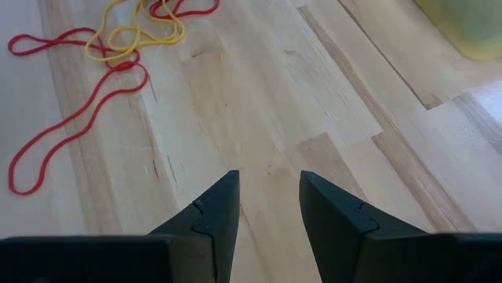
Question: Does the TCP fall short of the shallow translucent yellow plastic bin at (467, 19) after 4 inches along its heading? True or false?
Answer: True.

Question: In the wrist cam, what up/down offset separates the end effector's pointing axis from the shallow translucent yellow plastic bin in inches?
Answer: 3.1 inches up.

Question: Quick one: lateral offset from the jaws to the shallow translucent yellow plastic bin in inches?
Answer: 7.7 inches right.

